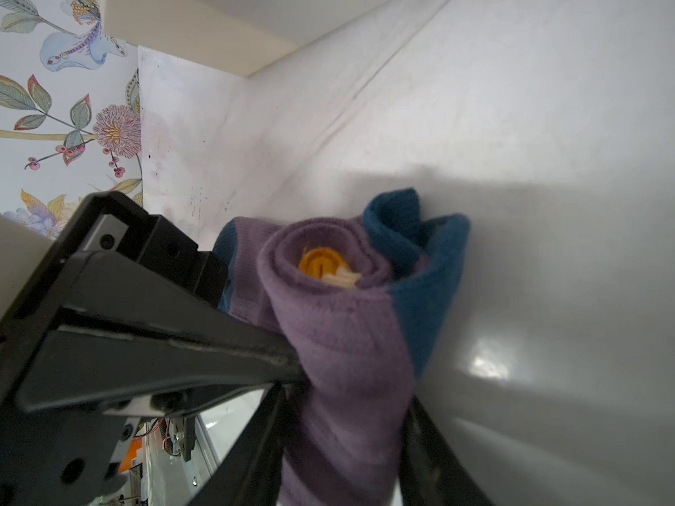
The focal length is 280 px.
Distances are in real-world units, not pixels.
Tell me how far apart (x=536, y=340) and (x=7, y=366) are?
0.470 feet

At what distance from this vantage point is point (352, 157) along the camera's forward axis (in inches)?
4.11

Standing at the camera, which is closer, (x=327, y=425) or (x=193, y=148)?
(x=327, y=425)

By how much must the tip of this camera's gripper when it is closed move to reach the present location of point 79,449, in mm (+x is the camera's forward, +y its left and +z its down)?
(2, 86, 16)

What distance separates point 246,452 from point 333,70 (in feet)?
0.393

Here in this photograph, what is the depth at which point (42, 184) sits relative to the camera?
506 mm

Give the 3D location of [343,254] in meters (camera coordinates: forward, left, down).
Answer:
(0.086, -0.002, 0.000)

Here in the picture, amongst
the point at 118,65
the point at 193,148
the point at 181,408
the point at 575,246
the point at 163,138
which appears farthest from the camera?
the point at 118,65

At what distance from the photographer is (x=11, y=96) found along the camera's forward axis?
453 millimetres

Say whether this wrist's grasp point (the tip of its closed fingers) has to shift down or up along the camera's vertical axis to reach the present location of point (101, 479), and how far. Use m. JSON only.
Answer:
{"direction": "down", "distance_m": 0.032}

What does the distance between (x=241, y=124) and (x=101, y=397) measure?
0.151 meters

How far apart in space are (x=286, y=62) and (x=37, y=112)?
61.5cm

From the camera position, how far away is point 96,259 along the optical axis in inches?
3.76

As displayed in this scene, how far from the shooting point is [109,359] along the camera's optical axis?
0.274ft

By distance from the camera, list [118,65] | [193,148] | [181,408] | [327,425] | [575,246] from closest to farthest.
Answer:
[575,246] → [327,425] → [181,408] → [193,148] → [118,65]

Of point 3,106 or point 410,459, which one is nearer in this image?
point 410,459

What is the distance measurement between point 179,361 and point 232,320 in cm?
1.7

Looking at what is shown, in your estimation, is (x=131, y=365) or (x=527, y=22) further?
(x=131, y=365)

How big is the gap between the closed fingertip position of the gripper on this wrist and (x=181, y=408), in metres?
0.067

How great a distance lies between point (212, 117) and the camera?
0.725 feet

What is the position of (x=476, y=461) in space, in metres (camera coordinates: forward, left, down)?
(0.083, -0.039, 0.055)

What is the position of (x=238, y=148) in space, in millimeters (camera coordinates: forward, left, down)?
(185, 65, -65)

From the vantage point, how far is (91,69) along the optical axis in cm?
50.2

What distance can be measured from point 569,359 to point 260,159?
15.6cm

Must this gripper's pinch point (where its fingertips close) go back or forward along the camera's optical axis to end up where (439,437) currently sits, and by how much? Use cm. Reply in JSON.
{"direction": "back", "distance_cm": 2.5}

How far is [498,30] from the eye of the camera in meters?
0.064

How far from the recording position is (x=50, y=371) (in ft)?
0.267
